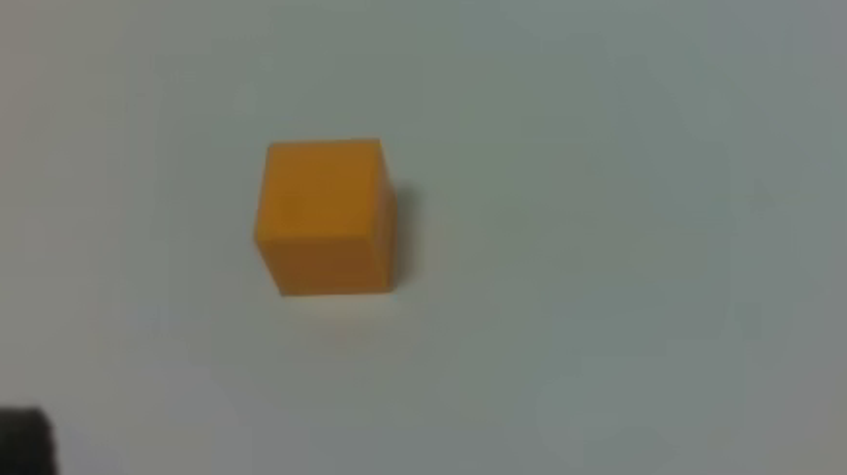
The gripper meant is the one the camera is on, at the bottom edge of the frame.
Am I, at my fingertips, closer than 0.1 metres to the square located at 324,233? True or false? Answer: False.
